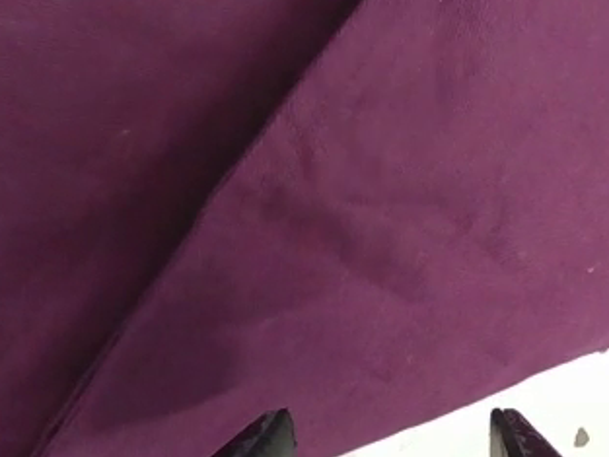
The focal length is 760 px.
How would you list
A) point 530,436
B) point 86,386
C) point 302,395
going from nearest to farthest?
1. point 530,436
2. point 86,386
3. point 302,395

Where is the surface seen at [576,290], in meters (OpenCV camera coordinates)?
(0.082, 0.018, 0.218)

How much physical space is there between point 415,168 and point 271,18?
5.1 cm

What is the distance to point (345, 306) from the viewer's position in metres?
0.197

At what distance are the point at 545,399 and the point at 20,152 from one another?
0.185m

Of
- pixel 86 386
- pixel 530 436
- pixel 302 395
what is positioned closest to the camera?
pixel 530 436

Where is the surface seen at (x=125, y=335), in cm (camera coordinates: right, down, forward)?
(-3.9, 2.4, 17.5)

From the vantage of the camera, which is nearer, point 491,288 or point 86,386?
point 86,386

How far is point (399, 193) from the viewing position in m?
0.189

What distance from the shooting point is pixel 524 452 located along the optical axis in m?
0.109

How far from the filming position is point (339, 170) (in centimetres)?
18.0

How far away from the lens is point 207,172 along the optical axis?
16.9 centimetres

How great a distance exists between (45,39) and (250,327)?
7.8cm

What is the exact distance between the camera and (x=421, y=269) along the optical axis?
0.198m

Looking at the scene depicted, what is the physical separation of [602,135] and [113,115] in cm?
12.3

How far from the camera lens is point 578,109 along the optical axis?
0.191 meters

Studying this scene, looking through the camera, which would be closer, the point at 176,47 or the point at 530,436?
the point at 530,436

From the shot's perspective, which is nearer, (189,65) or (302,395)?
(189,65)

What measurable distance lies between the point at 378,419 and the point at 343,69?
0.102 meters

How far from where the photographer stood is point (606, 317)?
23.1cm

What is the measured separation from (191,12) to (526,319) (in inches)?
4.97

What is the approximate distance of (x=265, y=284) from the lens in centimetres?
18.5

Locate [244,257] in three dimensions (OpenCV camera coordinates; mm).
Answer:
(-13, 7, 179)
